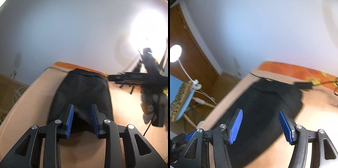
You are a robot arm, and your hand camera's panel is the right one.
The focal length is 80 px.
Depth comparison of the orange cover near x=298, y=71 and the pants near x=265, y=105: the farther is the orange cover.
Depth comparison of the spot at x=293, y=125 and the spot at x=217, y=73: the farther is the spot at x=217, y=73.
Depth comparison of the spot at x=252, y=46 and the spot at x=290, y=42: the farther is the spot at x=252, y=46.
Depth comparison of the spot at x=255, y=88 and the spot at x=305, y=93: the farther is the spot at x=255, y=88.
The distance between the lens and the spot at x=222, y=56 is ninety-six centimetres.
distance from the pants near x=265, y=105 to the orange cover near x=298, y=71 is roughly twenty centimetres
